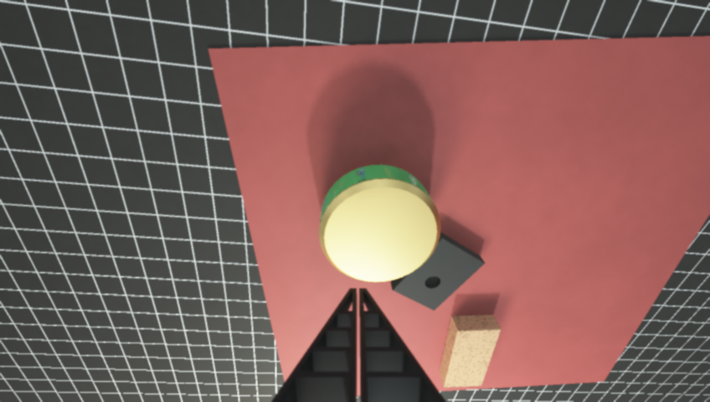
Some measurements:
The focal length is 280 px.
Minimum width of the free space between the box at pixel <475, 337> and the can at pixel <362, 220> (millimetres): 101 millimetres
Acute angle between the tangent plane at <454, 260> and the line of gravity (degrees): 90°
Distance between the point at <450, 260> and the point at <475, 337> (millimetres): 94 millimetres
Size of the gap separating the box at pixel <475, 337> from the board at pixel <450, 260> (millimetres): 29 millimetres
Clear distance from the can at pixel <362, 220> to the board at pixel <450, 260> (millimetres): 11 millimetres
